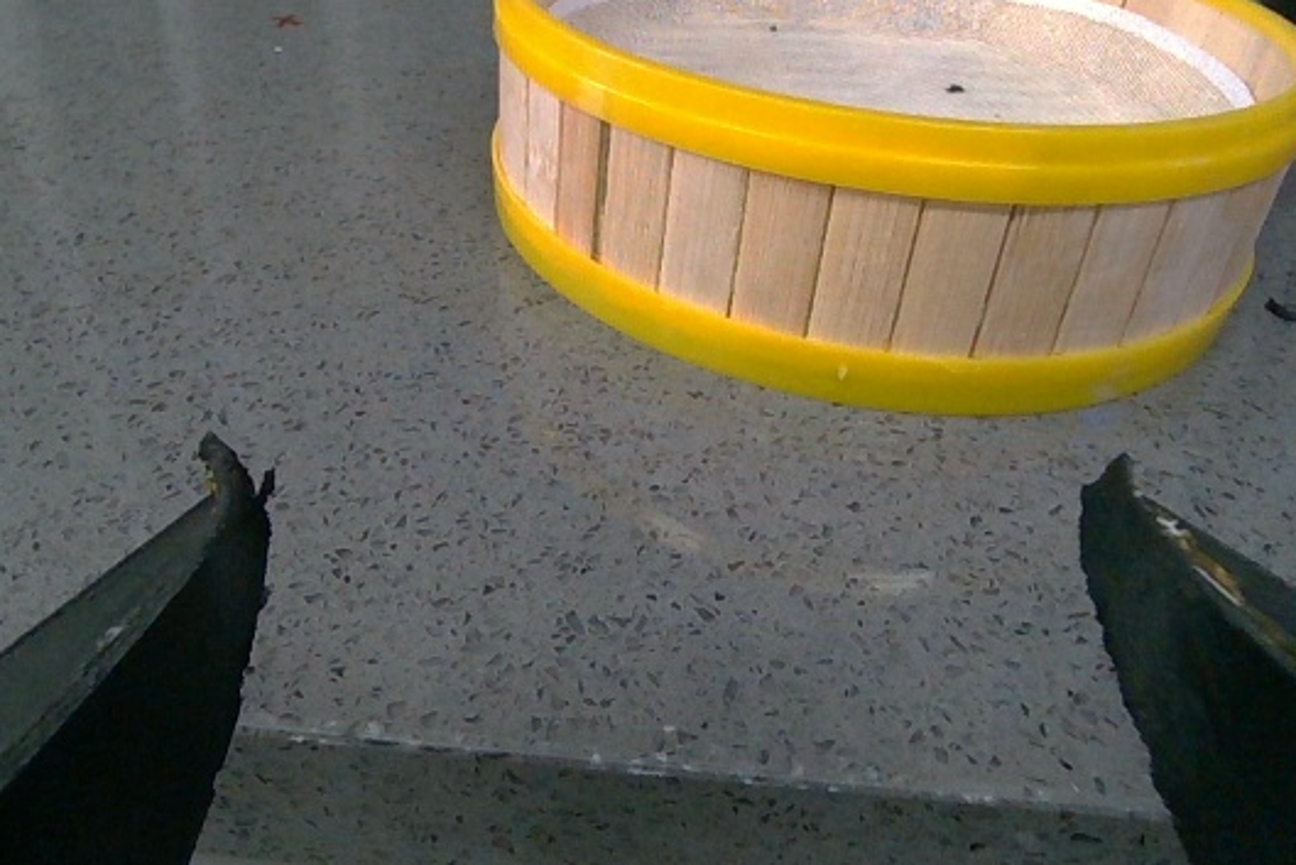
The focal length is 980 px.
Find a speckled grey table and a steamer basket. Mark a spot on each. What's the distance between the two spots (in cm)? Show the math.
Speckled grey table: pixel (165, 148), depth ≈ 32.3 cm
Steamer basket: pixel (897, 175), depth ≈ 18.9 cm
Gap in the image plane ≈ 20.0 cm
Depth gap = 32.3 - 18.9 = 13.4 cm
Distance = √(gap in the image plane² + depth gap²) = √(20.0² + 13.4²) = 24.1 cm
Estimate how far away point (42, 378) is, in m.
0.218
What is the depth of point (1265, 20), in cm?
27.0
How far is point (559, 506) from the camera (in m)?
0.191
